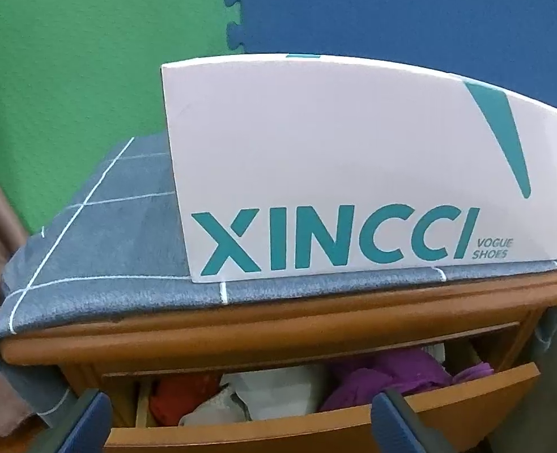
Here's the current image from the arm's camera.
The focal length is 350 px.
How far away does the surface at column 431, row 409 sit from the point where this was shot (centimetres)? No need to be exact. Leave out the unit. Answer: 23
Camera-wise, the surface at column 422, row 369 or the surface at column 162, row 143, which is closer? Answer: surface at column 422, row 369
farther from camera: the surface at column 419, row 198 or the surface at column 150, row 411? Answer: surface at column 150, row 411
